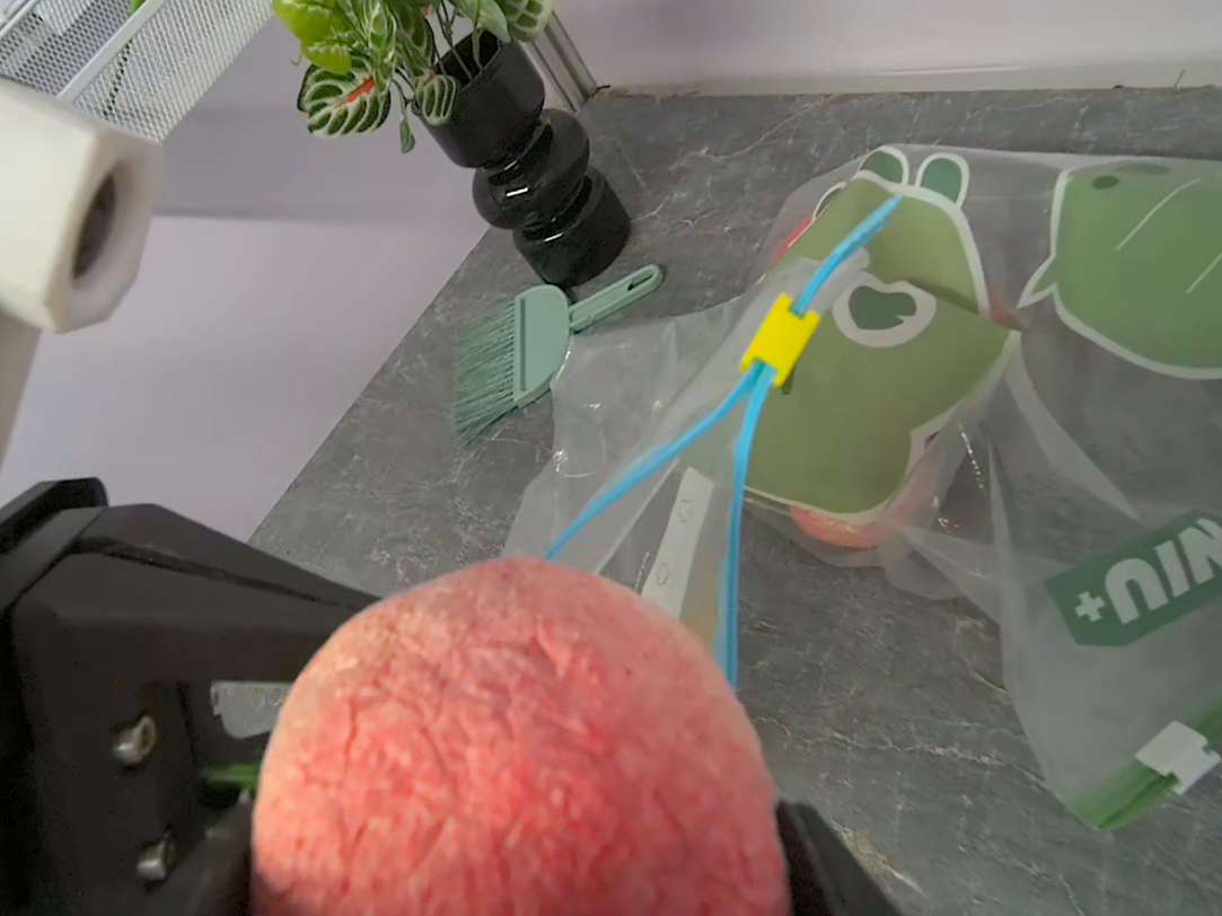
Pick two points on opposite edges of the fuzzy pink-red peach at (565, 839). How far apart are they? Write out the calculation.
Real size ~ 5.5 cm
Endpoints: (254, 839), (780, 839)
Apparent size = 780 - 254 = 526 px
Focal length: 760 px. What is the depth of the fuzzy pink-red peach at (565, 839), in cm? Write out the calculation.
Distance from the camera = focal length * real size / apparent size = 760 * 5.5 / 526 = 7.9 cm
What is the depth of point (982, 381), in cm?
30.7
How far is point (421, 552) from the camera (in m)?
0.570
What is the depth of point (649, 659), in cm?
8.2
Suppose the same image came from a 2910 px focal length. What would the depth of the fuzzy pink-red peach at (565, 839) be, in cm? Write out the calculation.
Distance from the camera = focal length * real size / apparent size = 2910 * 5.5 / 526 = 30.4 cm
